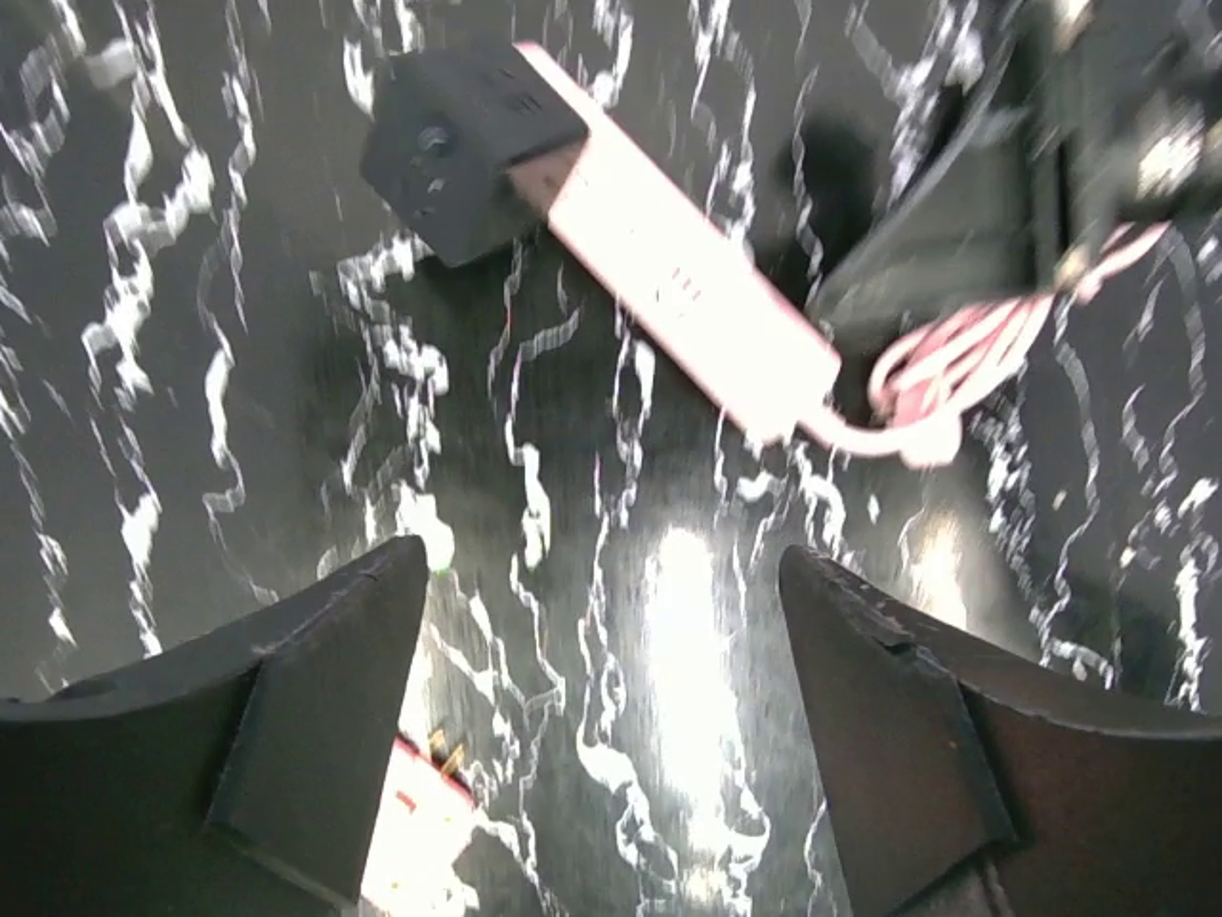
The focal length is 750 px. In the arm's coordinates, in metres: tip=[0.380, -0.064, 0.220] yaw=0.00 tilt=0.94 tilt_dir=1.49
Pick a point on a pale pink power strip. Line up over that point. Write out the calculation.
Pale pink power strip: at (739, 306)
Going straight down, the gripper lands at: (554, 536)
Offset right in the picture ≈ 0.074 m
Offset up in the picture ≈ 0.099 m
Picture right, in the arm's axes = (cos(yaw), sin(yaw)) = (cos(0.00), sin(0.00)) = (1.000, 0.000)
Picture up, in the arm's axes = (-sin(yaw), cos(yaw)) = (0.000, 1.000)
Move = offset right · picture right + offset up · picture up = 0.074 · (1.000, 0.000) + 0.099 · (0.000, 1.000) = (0.074, 0.099) m
Target = tip + move = (0.380, -0.064) + (0.074, 0.099) = (0.454, 0.035) m
Length of the move = √(0.074² + 0.099²) = 0.124 m
Lined up already (within 0.02 m)? 0.124 ≥ 0.02, so no
